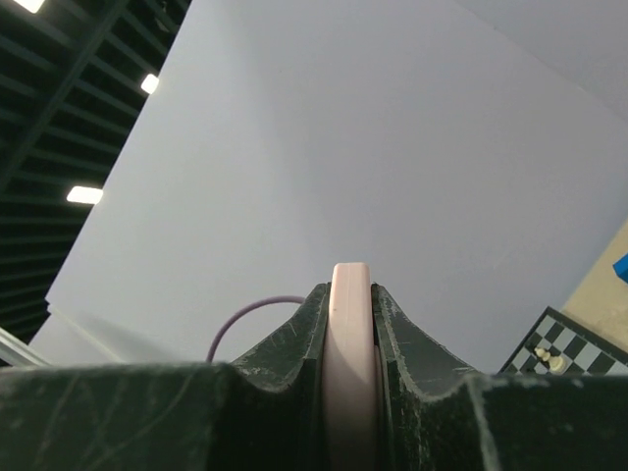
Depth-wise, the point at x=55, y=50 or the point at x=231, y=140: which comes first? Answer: The point at x=231, y=140 is nearer.
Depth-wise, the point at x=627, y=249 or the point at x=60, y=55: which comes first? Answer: The point at x=627, y=249 is nearer.
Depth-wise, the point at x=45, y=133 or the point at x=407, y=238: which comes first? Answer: The point at x=407, y=238 is nearer.
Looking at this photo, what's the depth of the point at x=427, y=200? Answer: Roughly 31.5 inches.
